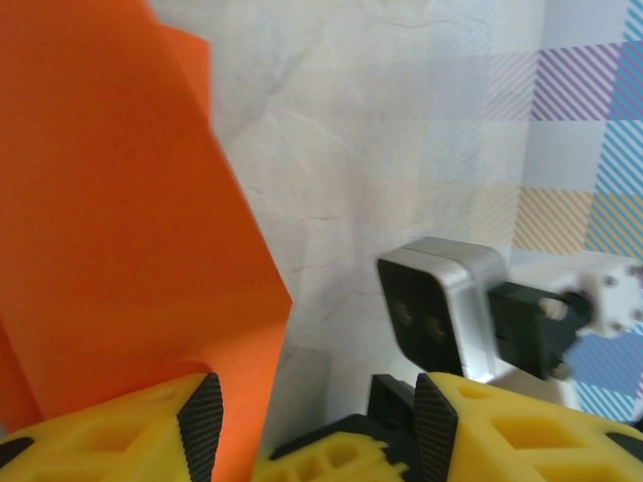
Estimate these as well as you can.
how far away is pixel 25,195 from the camera in this shot
=> 6 centimetres
What's the distance from my viewpoint to pixel 631,94?
=> 47 centimetres
What's the front-to-back distance from pixel 217,458 to pixel 391,226, relative to the camera?
=> 10 centimetres
Camera-to-pixel 310,457 range?
=> 13 centimetres
Is pixel 528,410 farther from the camera than pixel 629,43, or is it the other way around?
=> Pixel 629,43
For the log: distance between pixel 629,43 and pixel 217,458?
=> 59 centimetres
Measure the straight-line distance from pixel 25,195 to pixel 528,410.
=> 9 centimetres
